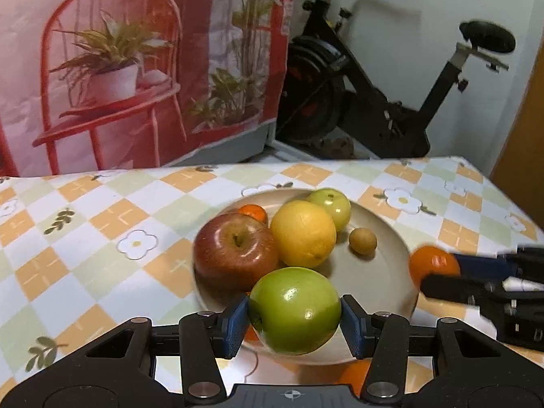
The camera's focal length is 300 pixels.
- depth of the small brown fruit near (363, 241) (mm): 284
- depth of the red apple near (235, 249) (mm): 213
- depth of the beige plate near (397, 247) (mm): 284
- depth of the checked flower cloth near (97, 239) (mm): 271
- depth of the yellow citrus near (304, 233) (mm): 239
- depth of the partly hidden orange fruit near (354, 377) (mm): 175
